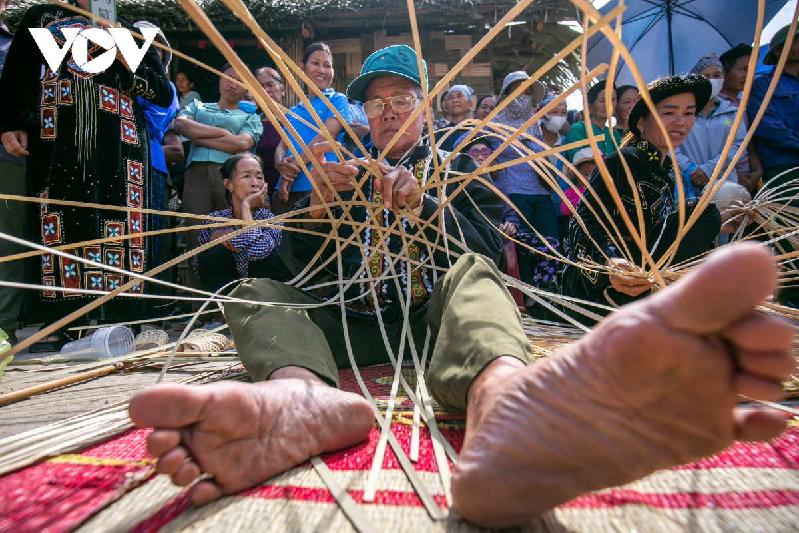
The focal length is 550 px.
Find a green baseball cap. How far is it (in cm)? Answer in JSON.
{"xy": [387, 66], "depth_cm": 143.2}
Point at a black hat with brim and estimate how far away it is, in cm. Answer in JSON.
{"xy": [668, 90], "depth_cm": 157.0}
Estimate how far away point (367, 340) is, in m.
1.289
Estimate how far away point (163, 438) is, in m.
0.631
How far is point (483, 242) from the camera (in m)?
1.296
